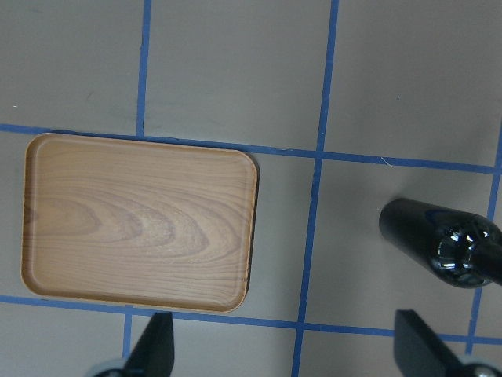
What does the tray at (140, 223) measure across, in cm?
about 31.3 cm
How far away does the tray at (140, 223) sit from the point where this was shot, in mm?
about 500 mm
